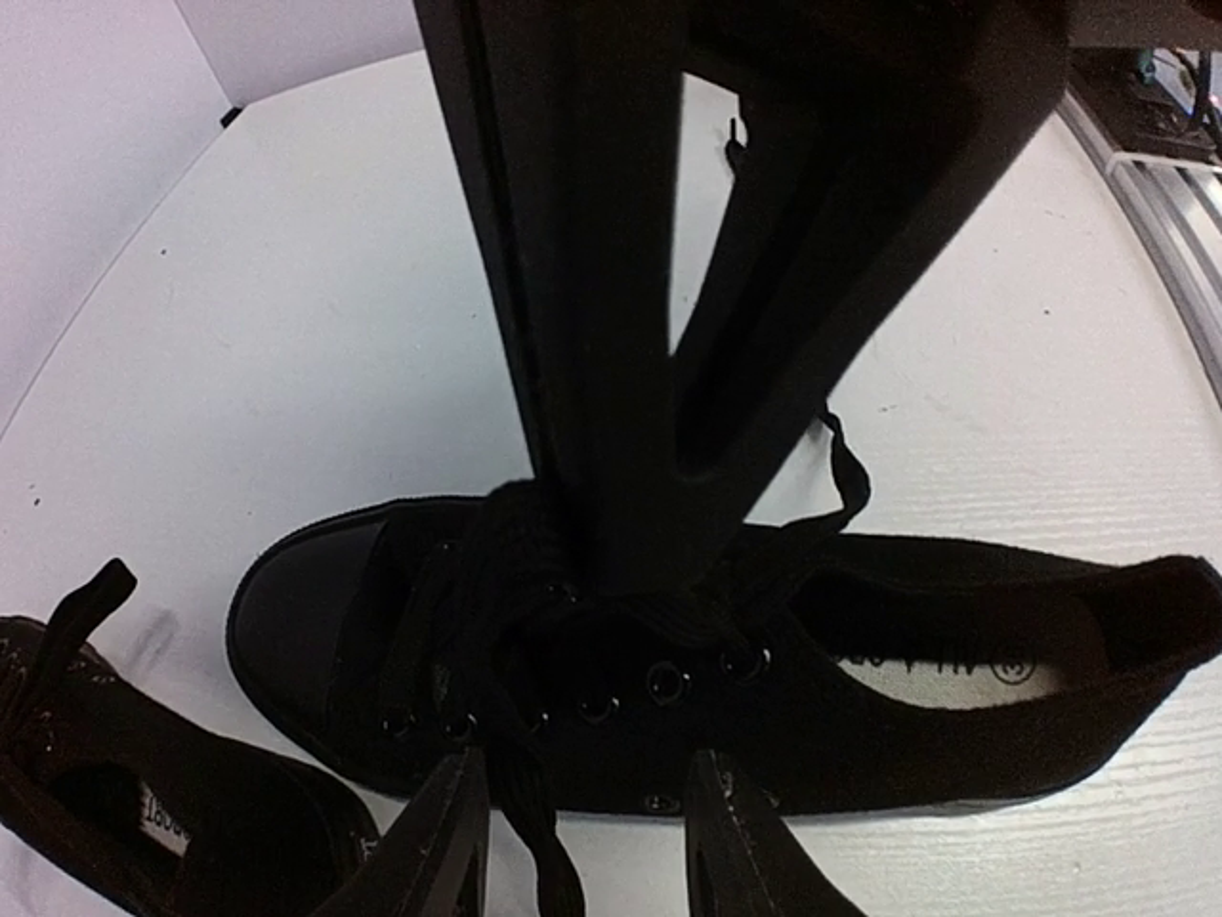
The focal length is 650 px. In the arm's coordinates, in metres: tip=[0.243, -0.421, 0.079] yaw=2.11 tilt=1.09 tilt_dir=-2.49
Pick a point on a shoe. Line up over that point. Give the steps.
Shoe: at (180, 820)
Spot straight below the gripper: (630, 795)
Gap right in the picture ≈ -0.099 m
Gap up in the picture ≈ -0.017 m
Picture right, in the arm's axes = (cos(yaw), sin(yaw)) = (cos(2.11), sin(2.11)) = (-0.513, 0.858)
Picture up, in the arm's axes = (-sin(yaw), cos(yaw)) = (-0.858, -0.513)
Move = gap right * picture right + gap up * picture up = -0.099 * (-0.513, 0.858) + (-0.017) * (-0.858, -0.513) = (0.065, -0.076) m
Target = tip + move = (0.243, -0.421) + (0.065, -0.076) = (0.308, -0.497) m
Length of the move = sqrt(0.065^2 + (-0.076)^2) = 0.100 m
Lined up before the move (within 0.02 m)? 0.100 >= 0.02, so no
